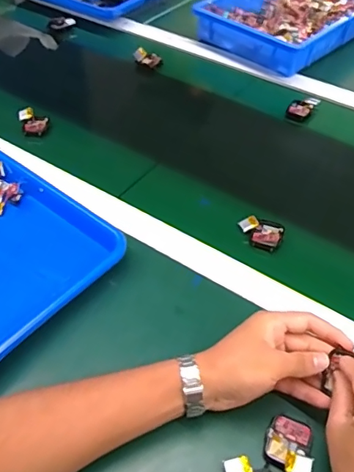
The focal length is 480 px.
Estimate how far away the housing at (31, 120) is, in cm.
76.2
